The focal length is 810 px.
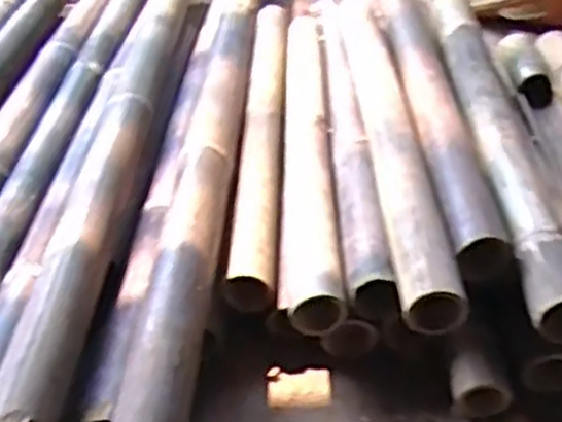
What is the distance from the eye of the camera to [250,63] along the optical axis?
1.168m

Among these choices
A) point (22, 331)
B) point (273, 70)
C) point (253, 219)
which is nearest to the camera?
point (22, 331)

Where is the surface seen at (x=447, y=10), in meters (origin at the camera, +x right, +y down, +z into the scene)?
(0.237, -0.286, 1.164)

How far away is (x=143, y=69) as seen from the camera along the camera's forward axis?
1.118 metres

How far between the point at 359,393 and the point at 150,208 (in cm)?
32.0

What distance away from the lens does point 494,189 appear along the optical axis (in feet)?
2.723

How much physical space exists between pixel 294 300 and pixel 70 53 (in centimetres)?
74.4

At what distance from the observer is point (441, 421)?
30.24 inches

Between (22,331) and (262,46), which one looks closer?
(22,331)

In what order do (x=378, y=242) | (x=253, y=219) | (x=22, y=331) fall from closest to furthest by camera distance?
(x=22, y=331) < (x=378, y=242) < (x=253, y=219)

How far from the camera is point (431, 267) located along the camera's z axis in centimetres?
72.7

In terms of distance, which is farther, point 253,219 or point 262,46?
point 262,46

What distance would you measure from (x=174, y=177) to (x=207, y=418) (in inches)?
11.48

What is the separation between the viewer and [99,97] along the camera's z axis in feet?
3.820

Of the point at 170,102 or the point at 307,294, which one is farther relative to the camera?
the point at 170,102

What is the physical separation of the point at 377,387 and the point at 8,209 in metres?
0.488

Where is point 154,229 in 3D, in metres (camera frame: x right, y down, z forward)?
(-0.136, 0.019, 0.876)

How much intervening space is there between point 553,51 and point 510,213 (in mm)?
480

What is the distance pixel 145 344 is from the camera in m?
0.707

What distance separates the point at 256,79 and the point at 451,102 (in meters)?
0.293

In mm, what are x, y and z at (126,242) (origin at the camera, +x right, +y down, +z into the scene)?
(-169, 34, 882)

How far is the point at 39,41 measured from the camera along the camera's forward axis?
1427 mm

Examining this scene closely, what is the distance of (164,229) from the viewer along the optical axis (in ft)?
2.733
